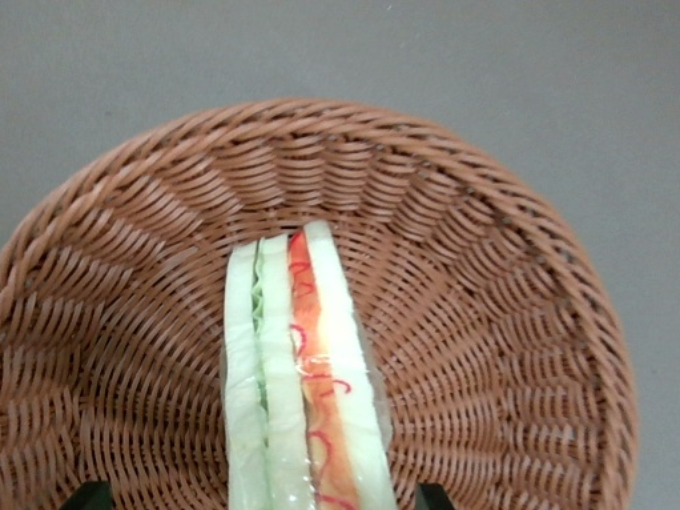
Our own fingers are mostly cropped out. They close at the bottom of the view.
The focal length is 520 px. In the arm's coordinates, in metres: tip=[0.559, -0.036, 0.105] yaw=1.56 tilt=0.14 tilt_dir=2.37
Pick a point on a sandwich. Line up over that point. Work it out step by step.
Sandwich: at (302, 426)
Spot straight below the gripper: (267, 491)
Error right in the image ≈ 0.012 m
Error up in the image ≈ 0.019 m
Image right, in the arm's axes = (cos(yaw), sin(yaw)) = (cos(1.56), sin(1.56)) = (0.011, 1.000)
Image up, in the arm's axes = (-sin(yaw), cos(yaw)) = (-1.000, 0.011)
Move = error right × image right + error up × image up = 0.012 × (0.011, 1.000) + 0.019 × (-1.000, 0.011) = (-0.019, 0.012) m
Goal = tip + move = (0.559, -0.036) + (-0.019, 0.012) = (0.540, -0.024) m
Length of the move = √((-0.019)² + 0.012²) = 0.022 m
Lined up before moving (within 0.02 m)? 0.022 ≥ 0.02, so no
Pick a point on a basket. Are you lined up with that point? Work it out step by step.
Basket: at (76, 333)
Spot straight below the gripper: (267, 491)
Error right in the image ≈ -0.084 m
Error up in the image ≈ 0.045 m
Image right, in the arm's axes = (cos(yaw), sin(yaw)) = (cos(1.56), sin(1.56)) = (0.011, 1.000)
Image up, in the arm's axes = (-sin(yaw), cos(yaw)) = (-1.000, 0.011)
Move = error right × image right + error up × image up = -0.084 × (0.011, 1.000) + 0.045 × (-1.000, 0.011) = (-0.046, -0.084) m
Goal = tip + move = (0.559, -0.036) + (-0.046, -0.084) = (0.513, -0.120) m
Length of the move = √((-0.046)² + (-0.084)²) = 0.096 m
Lined up (within 0.02 m)? 0.096 ≥ 0.02, so no
